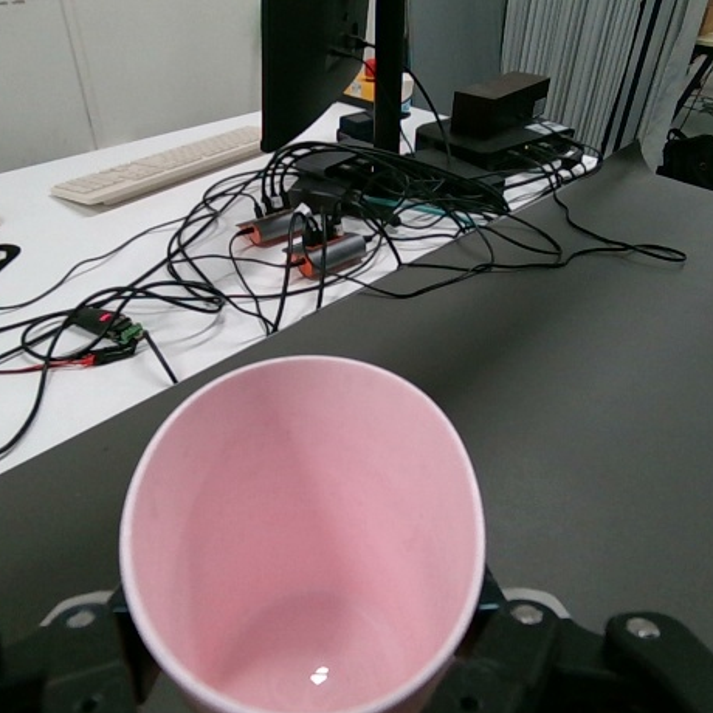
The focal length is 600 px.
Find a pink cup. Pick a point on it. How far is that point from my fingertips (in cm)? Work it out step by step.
Where the fingertips would meet: pixel (315, 579), depth: about 16.4 cm
Pink cup: pixel (303, 523), depth: about 15.8 cm
Forward = object depth - fingertip depth = 15.8 - 16.4 = -0.6 cm
Right of the fingertips: about -0.3 cm
Down from the fingertips: about -1.7 cm
Total distance = sqrt(forward^2 + right^2 + down^2) = sqrt((-0.6)^2 + (-0.3)^2 + (-1.7)^2) = 1.8 cm
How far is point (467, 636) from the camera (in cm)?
12.0
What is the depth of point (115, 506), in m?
0.472
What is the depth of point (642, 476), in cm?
50.3
